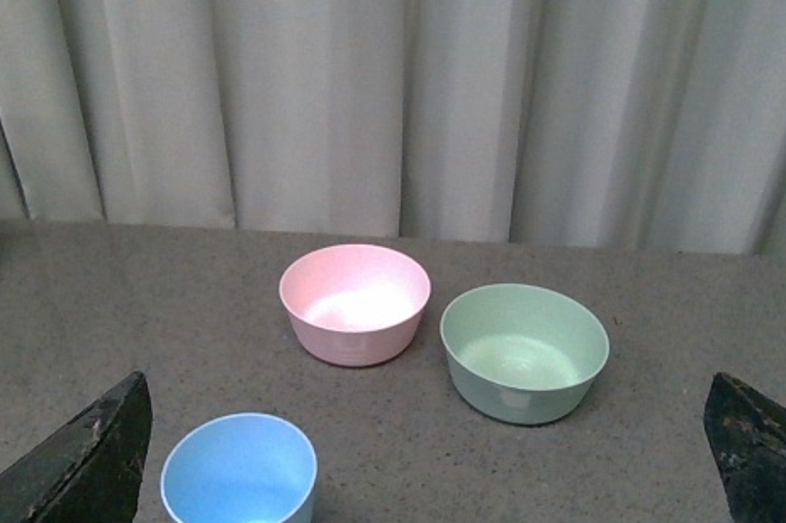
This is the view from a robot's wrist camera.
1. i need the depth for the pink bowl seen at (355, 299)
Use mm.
587 mm
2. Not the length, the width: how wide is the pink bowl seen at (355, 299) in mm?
111 mm
